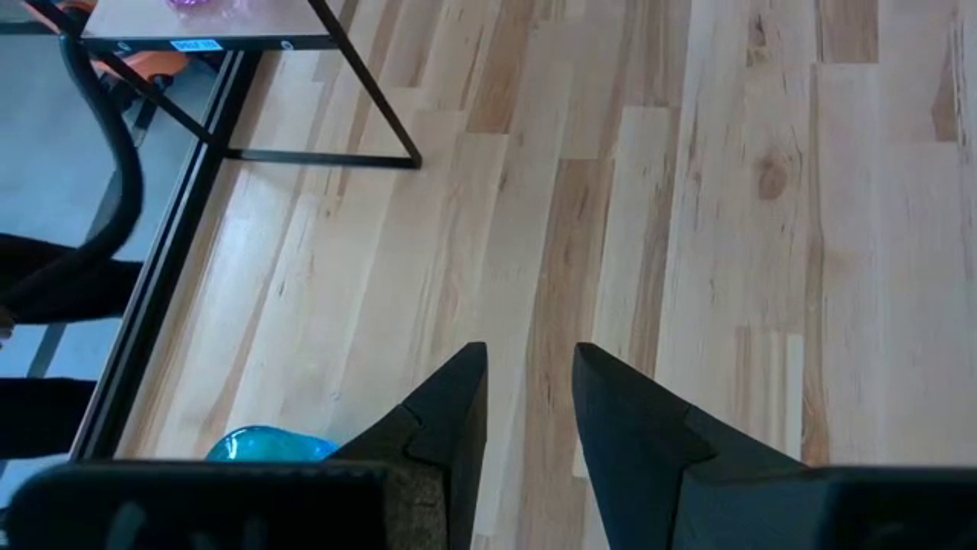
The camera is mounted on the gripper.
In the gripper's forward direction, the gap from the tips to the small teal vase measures 138 millimeters.
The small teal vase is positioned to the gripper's left.
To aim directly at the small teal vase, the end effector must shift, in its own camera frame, down.
